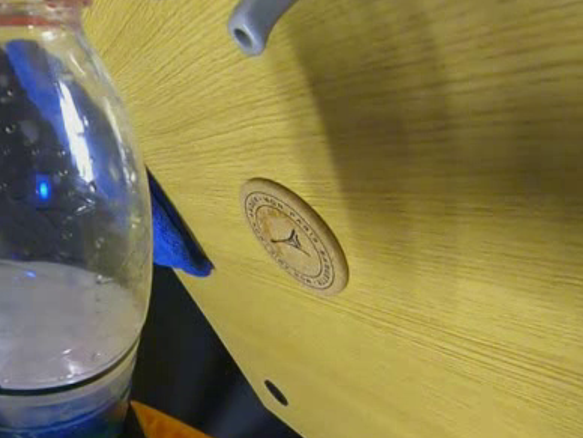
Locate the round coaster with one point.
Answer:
(293, 235)

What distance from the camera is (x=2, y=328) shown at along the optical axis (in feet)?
0.245

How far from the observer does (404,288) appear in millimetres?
296

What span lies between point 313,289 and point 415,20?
284 mm

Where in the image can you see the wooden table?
[502, 160]

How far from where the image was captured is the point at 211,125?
1.083 ft

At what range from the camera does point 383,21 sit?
0.566ft

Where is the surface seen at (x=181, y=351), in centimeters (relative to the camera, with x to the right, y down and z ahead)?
(-16.0, 23.4, 71.8)

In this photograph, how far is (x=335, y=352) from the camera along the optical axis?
45.6 cm

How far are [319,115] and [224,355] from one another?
625mm

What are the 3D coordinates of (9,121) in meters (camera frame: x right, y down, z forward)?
(-0.048, -0.020, 0.072)

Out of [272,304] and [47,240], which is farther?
[272,304]

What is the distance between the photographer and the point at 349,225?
0.299m

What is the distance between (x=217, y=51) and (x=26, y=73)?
7.85 inches

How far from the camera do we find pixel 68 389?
0.281 ft

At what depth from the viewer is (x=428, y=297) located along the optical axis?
11.03 inches

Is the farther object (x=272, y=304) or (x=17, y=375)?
(x=272, y=304)

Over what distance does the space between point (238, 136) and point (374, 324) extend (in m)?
0.183

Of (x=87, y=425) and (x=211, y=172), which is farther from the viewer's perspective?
(x=211, y=172)
